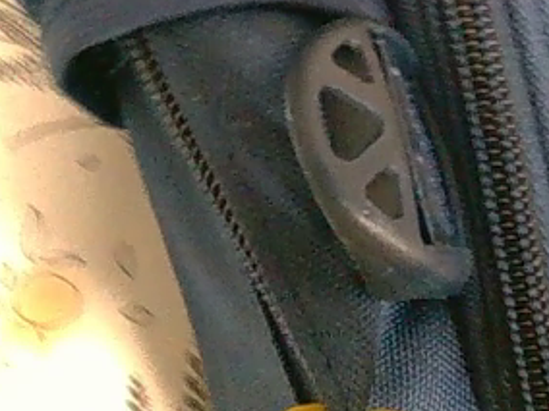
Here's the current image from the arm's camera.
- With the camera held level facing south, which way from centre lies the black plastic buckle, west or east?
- West
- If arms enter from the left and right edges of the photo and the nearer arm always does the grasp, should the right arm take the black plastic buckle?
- Yes
